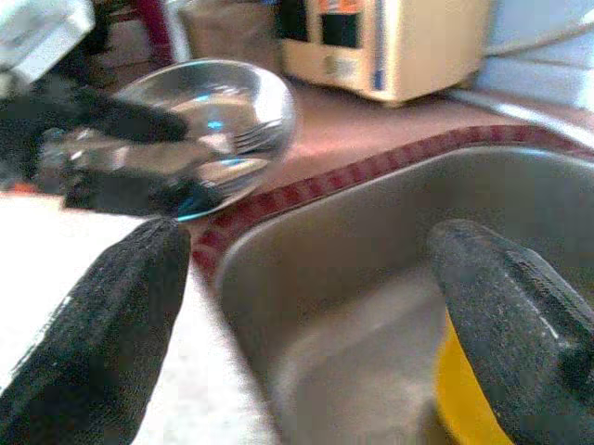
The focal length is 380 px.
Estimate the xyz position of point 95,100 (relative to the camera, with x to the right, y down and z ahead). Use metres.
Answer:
(-0.122, -0.071, 0.226)

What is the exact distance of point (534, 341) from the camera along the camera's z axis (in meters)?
0.062

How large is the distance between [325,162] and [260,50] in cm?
24.3

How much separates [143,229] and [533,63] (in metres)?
0.441

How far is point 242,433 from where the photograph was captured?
112mm

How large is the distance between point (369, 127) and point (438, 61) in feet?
0.303

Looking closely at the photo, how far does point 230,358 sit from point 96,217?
0.129 m

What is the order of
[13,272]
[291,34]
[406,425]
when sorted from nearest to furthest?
[13,272] < [406,425] < [291,34]

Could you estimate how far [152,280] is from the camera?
0.074m

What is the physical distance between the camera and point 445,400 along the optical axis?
269 mm

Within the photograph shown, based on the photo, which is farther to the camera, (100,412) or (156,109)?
(156,109)

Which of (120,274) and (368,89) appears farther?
(368,89)

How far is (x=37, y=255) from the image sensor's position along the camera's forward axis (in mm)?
192

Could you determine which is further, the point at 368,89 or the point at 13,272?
the point at 368,89

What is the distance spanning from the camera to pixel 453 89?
0.408 metres

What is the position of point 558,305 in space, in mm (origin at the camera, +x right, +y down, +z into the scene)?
(44, 15, 61)

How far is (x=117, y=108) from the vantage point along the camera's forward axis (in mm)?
240

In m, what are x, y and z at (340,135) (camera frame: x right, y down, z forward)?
(0.044, -0.078, 0.357)

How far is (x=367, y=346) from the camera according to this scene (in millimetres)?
341

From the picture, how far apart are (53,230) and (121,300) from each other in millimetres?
178

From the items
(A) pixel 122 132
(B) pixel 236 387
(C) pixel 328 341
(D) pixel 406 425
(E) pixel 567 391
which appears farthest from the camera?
(C) pixel 328 341

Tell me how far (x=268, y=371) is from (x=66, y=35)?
26.9cm

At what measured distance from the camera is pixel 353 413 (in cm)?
29.5
